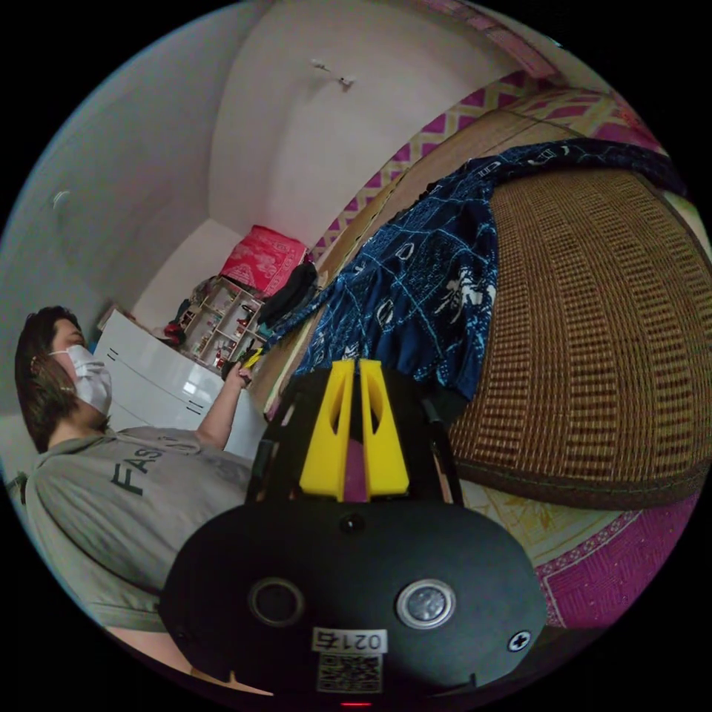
<question>Is the surface at (207, 398) located more distant from the camera compared to the surface at (423, 211)? Yes or no?</question>
<answer>yes</answer>
<question>Distance, the surface at (193, 233) to the surface at (351, 338)?</question>
<answer>443.5cm</answer>
<question>How far away does the surface at (193, 233) sit from the point where this was shot?</question>
<answer>274.0cm</answer>
